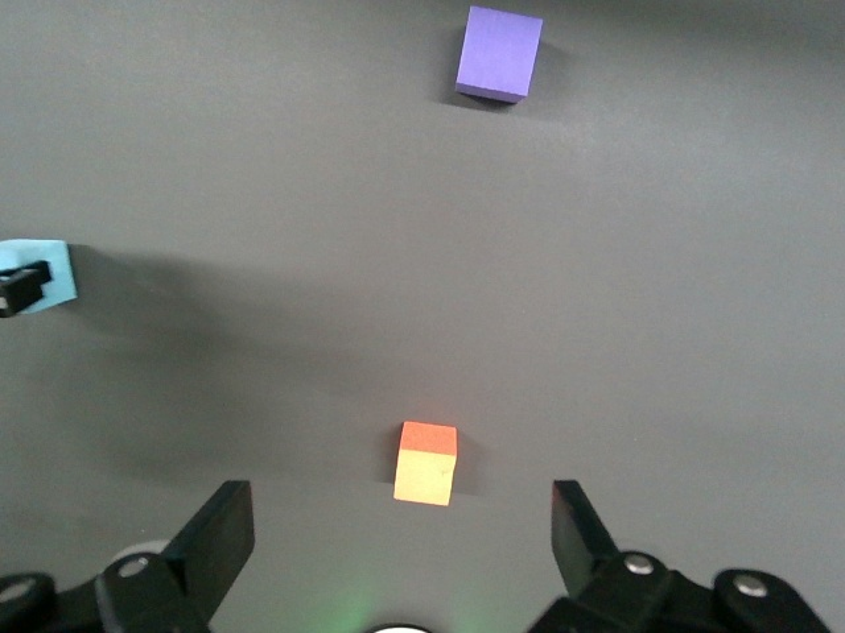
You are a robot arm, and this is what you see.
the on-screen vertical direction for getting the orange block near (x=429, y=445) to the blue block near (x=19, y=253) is up
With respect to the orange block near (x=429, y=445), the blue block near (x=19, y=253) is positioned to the left in the frame.
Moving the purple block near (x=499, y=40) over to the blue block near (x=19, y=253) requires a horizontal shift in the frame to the left.
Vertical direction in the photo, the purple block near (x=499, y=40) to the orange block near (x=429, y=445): down.
